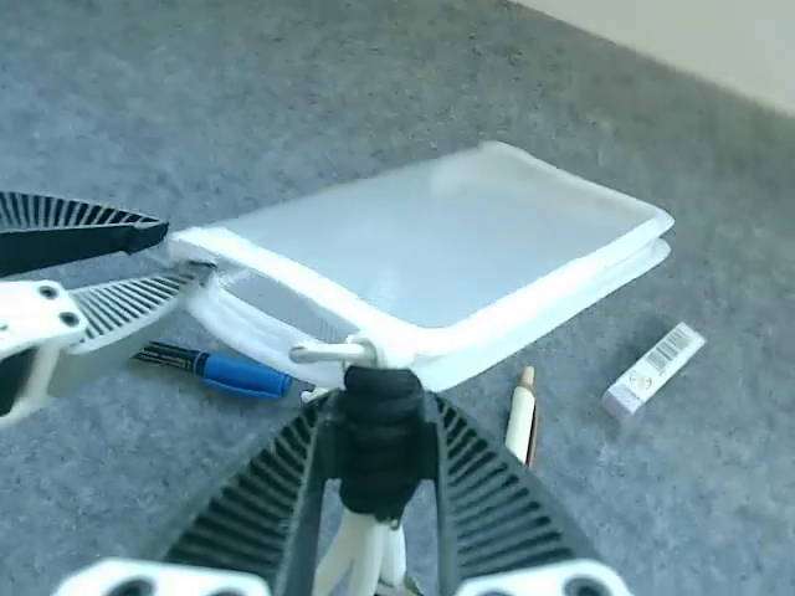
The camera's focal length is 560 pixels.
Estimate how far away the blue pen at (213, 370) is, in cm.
25.3
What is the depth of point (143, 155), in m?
0.343
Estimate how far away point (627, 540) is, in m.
0.242
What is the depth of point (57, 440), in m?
0.251
